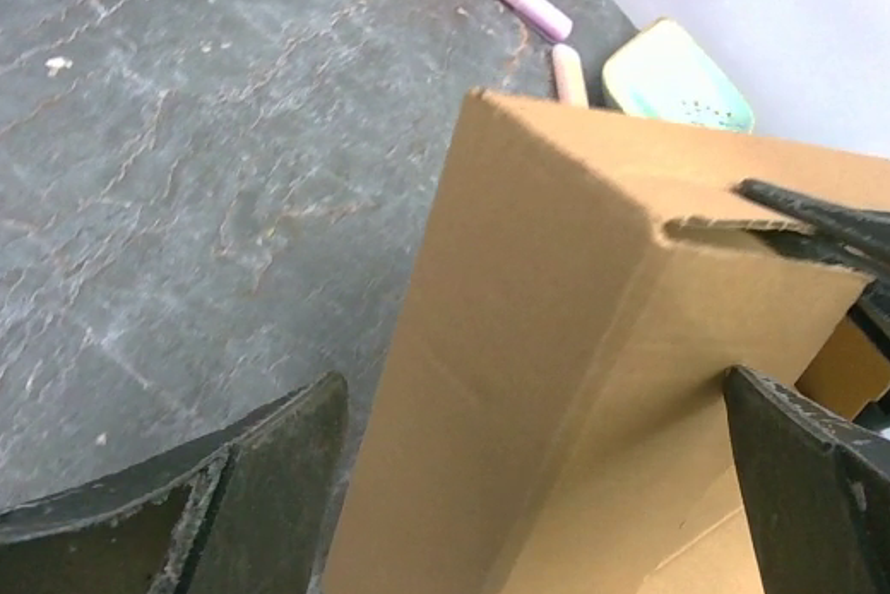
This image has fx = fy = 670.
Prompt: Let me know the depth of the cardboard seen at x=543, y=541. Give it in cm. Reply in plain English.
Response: 14.9 cm, roughly.

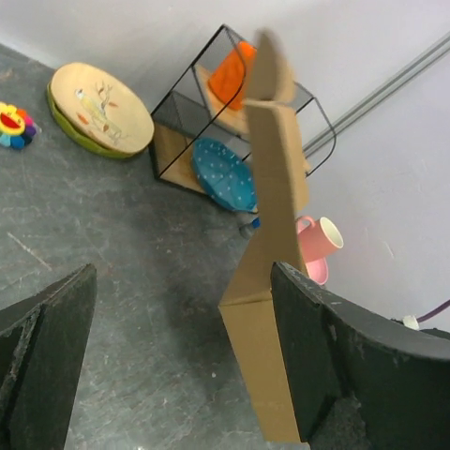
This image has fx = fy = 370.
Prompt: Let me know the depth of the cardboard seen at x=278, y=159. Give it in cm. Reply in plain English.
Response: 32.2 cm, roughly.

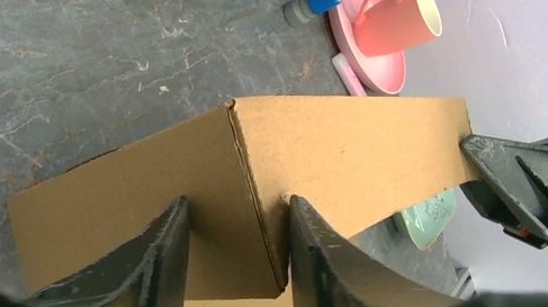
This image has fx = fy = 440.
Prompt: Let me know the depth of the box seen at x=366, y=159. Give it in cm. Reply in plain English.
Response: 18.9 cm, roughly.

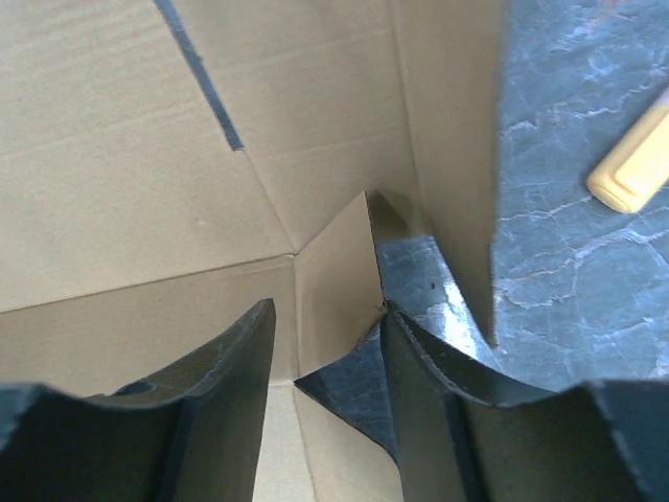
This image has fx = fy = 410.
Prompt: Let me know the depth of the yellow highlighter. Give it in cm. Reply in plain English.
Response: 16.1 cm, roughly.

